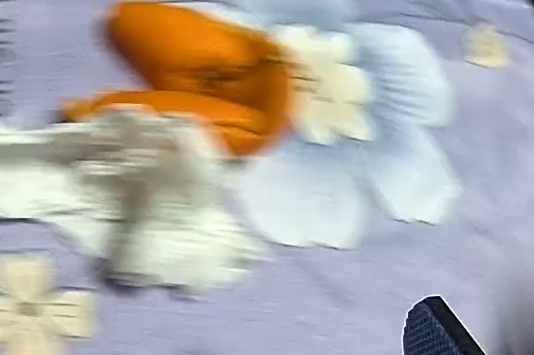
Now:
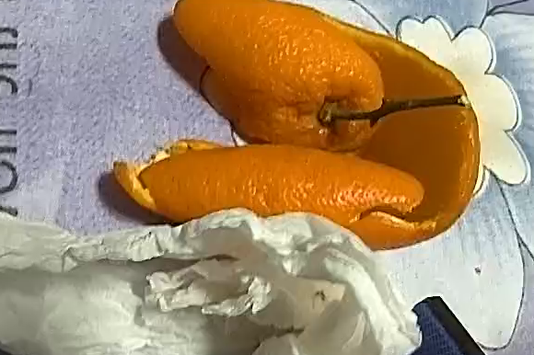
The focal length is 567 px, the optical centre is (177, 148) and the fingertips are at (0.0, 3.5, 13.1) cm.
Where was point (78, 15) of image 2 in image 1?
[50, 13]
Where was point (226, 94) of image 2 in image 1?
[142, 64]
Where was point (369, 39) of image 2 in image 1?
[249, 34]
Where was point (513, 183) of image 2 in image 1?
[362, 140]
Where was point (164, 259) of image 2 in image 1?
[92, 147]
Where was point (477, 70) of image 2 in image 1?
[337, 61]
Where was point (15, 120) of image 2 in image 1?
[4, 75]
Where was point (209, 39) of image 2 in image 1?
[133, 30]
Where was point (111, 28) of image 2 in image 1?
[72, 23]
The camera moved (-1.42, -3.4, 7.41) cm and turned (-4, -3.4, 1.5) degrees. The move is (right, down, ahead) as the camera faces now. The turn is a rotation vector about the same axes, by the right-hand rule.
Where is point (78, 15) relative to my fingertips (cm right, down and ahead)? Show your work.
In image 1: (50, 13)
Lens distortion: too large to triangulate
Depth by eye ≈ 15.4 cm
Right of the camera = (x - centre x) × depth / focal length = (78 - 177) × 15.4 / 567 = -2.7 cm
Down from the camera = (y - centre y) × depth / focal length = (15 - 148) × 15.4 / 567 = -3.6 cm
From the fingertips = (right, down, depth) - fingertips = (-2.7, -3.6, 15.4) - (0.0, 3.5, 13.1) = (-2.7, -7.1, 2.3) cm
Between the fingers? no
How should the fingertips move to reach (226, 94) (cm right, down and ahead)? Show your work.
In image 1: (142, 64)
Lens distortion: small
With the camera's turn undone = (142, 64) rotated by (4, 3.4, -1.5) degrees = (173, 24)
Disparity in y = 24 - 94 = -70 px
Pixels from centre = 24 - 148 = -124 px
Depth = (focal length × move down - pixels from centre × move ahead) / disparity = (567 × (-3.4) - (-124) × 7.41) / (-70) = (-1927.8 - (-918.84)) / (-70) = -1008.96 / (-70) = 14.4 cm
Right of the camera = (x - centre x) × depth / focal length = (226 - 177) × 14.4 / 567 = 1.2 cm
Down from the camera = (y - centre y) × depth / focal length = (94 - 148) × 14.4 / 567 = -1.4 cm
From the fingertips = (right, down, depth) - fingertips = (1.2, -1.4, 14.4) - (0.0, 3.5, 13.1) = (1.2, -4.9, 1.3) cm
Between the fingers? no
